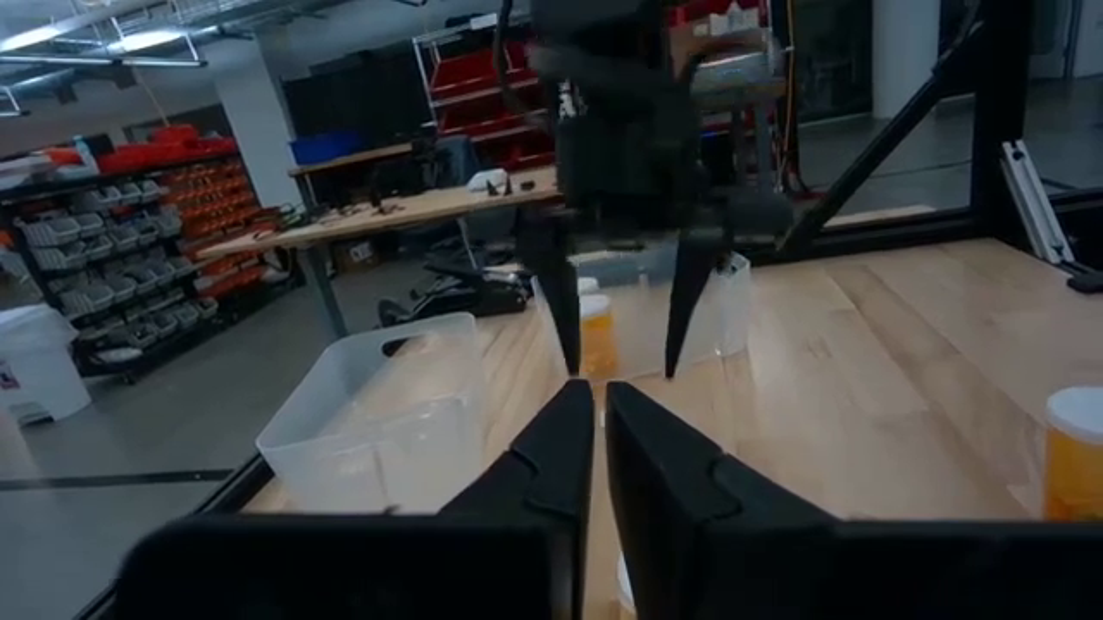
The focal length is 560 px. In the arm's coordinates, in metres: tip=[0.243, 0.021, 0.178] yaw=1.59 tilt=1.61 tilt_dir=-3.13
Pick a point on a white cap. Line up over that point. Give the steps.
White cap: pixel (1074, 405)
Going straight down, the gripper lands: below the image
Gap right in the image ≈ 0.234 m
Gap up in the image ≈ 0.157 m
Image right, in the arm's axes = (cos(yaw), sin(yaw)) = (cos(1.59), sin(1.59)) = (-0.019, 1.000)
Image up, in the arm's axes = (-sin(yaw), cos(yaw)) = (-1.000, -0.019)
Move = gap right × image right + gap up × image up = 0.234 × (-0.019, 1.000) + 0.157 × (-1.000, -0.019) = (-0.161, 0.231) m
Goal = tip + move = (0.243, 0.021) + (-0.161, 0.231) = (0.082, 0.252) m
Distance to move = √((-0.161)² + 0.231²) = 0.282 m
Lined up to begin with (within 0.02 m)? 0.282 ≥ 0.02, so no
